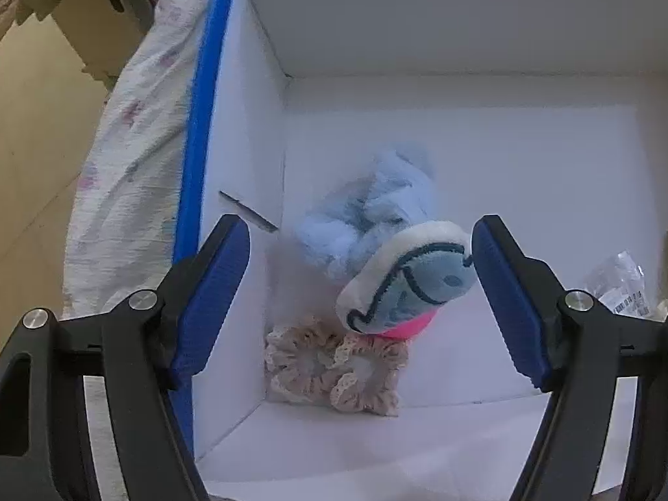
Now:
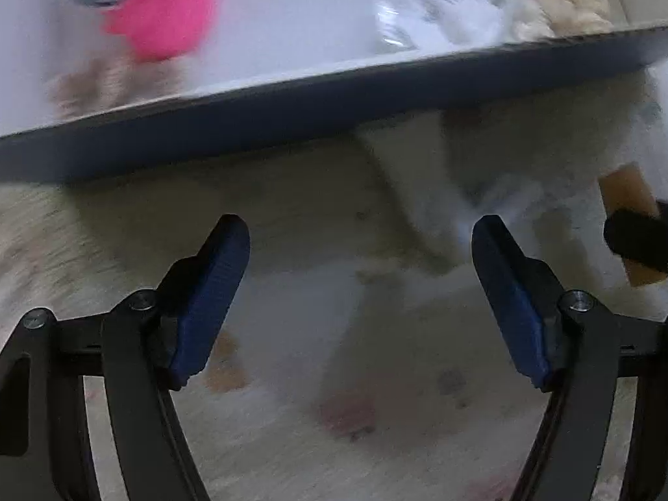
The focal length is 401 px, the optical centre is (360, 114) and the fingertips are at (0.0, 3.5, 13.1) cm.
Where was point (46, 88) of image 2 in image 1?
[266, 336]
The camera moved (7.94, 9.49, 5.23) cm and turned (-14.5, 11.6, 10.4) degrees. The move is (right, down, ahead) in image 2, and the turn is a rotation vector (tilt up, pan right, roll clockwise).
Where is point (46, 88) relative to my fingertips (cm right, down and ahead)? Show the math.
Same point in image 1: (266, 336)
Lens distortion: too large to triangulate
Depth ~ 15.1 cm
Right of the camera ~ -15.3 cm
Down from the camera ~ -1.3 cm
From the fingertips = (right, down, depth) - fingertips = (-15.3, -1.3, 15.1) - (0.0, 3.5, 13.1) = (-15.3, -4.8, 2.0) cm
If I closed now, would that point be between the fingertips? no
